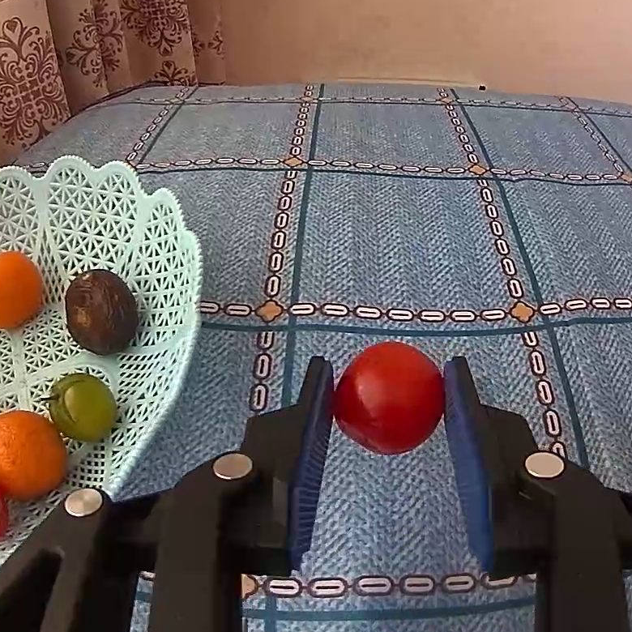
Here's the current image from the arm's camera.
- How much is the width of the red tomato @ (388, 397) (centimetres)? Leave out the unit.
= 2.7
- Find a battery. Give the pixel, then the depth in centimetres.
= not found
